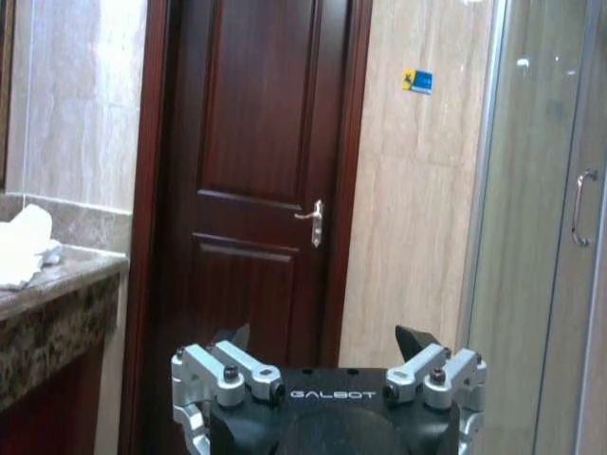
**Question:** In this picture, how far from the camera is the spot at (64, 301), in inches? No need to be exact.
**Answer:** 31 in

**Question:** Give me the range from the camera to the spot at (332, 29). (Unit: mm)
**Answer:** 1238 mm

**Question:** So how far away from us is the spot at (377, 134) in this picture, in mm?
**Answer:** 1189 mm

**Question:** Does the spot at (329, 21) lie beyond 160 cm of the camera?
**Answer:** nope

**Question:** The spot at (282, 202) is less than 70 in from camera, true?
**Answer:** yep

